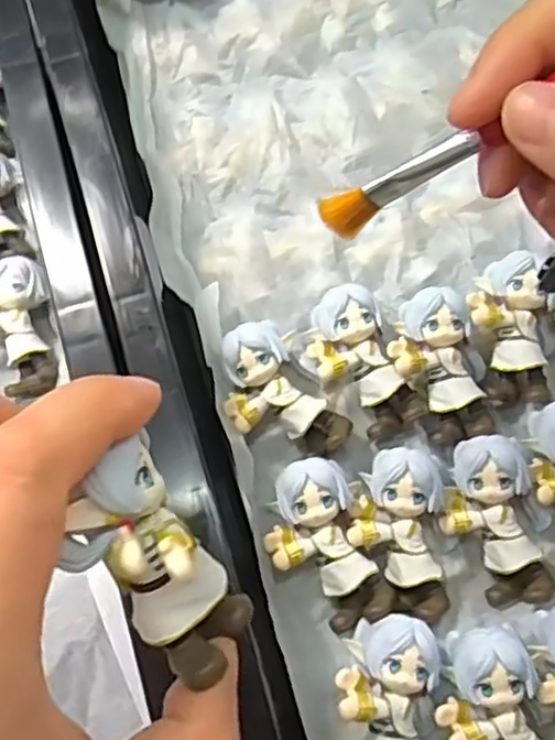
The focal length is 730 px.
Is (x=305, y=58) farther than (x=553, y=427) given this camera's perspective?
Yes

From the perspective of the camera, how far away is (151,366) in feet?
0.84

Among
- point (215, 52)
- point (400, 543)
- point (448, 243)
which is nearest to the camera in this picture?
point (400, 543)

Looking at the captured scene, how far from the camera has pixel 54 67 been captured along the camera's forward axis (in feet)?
0.96

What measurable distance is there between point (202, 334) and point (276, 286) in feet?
0.14

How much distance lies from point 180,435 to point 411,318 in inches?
4.30

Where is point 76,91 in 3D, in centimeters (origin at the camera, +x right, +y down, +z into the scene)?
(-8.0, -11.1, 28.9)

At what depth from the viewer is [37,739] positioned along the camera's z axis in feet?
0.46

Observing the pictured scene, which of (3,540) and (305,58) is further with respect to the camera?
(305,58)

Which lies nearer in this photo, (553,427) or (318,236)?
(553,427)

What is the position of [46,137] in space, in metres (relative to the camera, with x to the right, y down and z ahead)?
(-0.090, -0.091, 0.284)

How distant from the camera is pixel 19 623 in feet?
0.44

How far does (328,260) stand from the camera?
33.0 cm

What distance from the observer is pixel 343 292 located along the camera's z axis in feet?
0.98

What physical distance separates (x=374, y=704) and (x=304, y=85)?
27.9 centimetres

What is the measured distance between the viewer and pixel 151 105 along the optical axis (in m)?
0.36

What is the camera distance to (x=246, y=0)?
1.219 ft

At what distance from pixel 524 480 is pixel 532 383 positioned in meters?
0.05

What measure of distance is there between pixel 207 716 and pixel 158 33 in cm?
32.1

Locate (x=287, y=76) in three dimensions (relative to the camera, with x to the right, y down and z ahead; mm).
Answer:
(5, -149, 366)

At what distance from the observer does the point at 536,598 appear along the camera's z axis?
0.895ft

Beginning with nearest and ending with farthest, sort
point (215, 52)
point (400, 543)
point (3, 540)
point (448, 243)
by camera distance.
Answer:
point (3, 540), point (400, 543), point (448, 243), point (215, 52)

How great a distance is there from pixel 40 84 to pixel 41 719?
241 mm
